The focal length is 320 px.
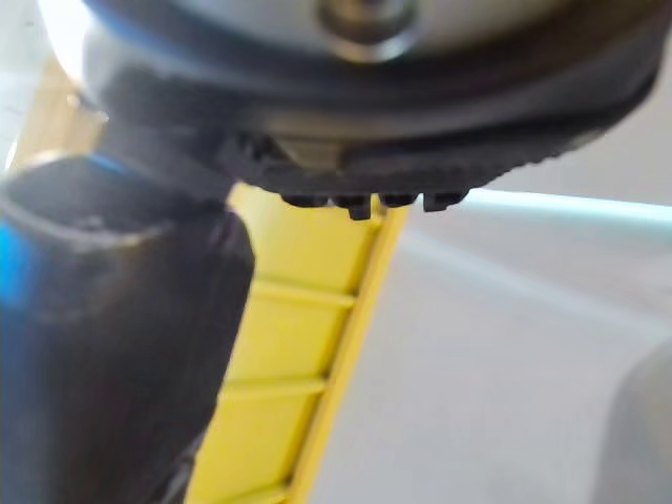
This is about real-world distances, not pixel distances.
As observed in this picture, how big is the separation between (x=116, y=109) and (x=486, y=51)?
5.3 centimetres

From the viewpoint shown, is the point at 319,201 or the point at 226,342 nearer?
the point at 226,342

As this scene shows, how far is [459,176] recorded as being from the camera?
0.074 meters

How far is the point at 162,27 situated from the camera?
42 millimetres

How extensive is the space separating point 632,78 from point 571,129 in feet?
0.038

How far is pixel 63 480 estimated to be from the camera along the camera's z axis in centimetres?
4.7

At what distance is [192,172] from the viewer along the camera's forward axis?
49mm

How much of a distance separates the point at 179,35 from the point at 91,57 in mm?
13

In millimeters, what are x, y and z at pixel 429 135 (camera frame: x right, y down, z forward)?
(15, -21, 55)

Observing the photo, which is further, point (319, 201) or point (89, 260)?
point (319, 201)

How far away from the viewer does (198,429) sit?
0.063 metres

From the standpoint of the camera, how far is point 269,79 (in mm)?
47

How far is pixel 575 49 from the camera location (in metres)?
0.045

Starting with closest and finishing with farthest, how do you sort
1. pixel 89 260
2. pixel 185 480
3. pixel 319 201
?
1. pixel 89 260
2. pixel 185 480
3. pixel 319 201

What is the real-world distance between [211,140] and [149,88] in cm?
1.0

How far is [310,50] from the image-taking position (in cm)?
4.6

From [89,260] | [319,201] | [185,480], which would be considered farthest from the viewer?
[319,201]

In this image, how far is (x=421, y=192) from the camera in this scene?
0.080 metres

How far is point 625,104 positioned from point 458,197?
4.7 centimetres

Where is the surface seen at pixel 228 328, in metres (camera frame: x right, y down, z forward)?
(-0.022, 0.013, 0.060)

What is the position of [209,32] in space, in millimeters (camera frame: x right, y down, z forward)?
(-18, -31, 43)

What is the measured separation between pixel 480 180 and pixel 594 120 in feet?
0.086

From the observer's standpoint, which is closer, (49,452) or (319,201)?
(49,452)
